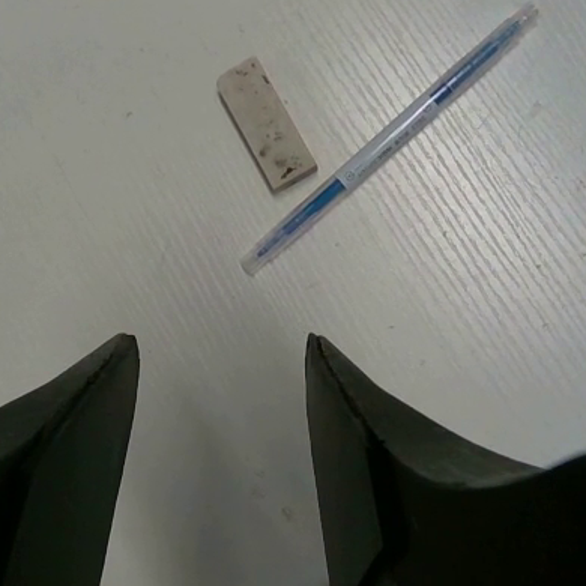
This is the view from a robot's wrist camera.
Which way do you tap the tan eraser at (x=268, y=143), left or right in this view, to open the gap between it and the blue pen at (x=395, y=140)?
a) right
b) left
b
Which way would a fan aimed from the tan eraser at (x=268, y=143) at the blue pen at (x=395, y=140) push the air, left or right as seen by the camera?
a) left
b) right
b
